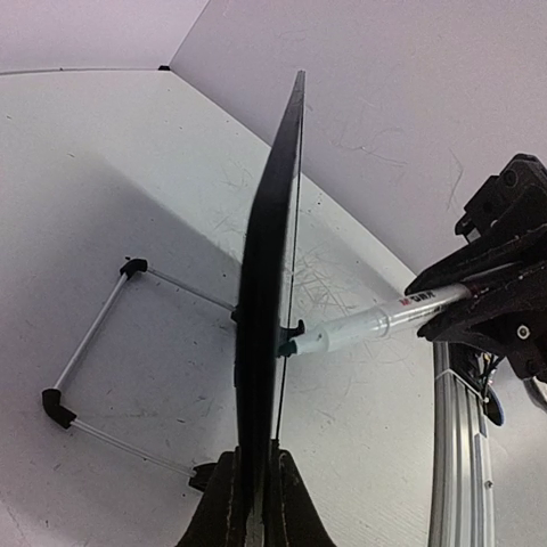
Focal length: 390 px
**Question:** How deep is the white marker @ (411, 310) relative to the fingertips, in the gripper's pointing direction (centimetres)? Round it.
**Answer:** Looks like 3cm.

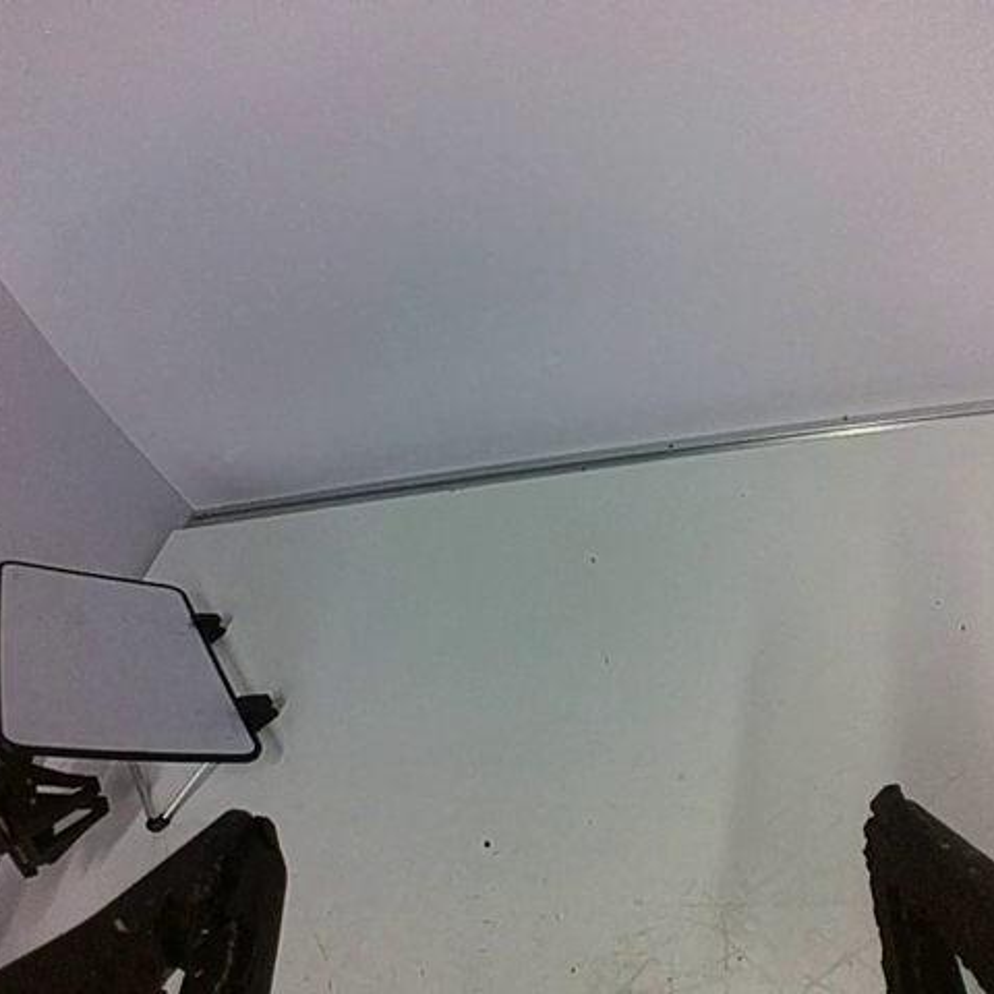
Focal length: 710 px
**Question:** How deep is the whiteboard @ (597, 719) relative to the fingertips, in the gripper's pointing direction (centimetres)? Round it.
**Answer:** Looks like 27cm.

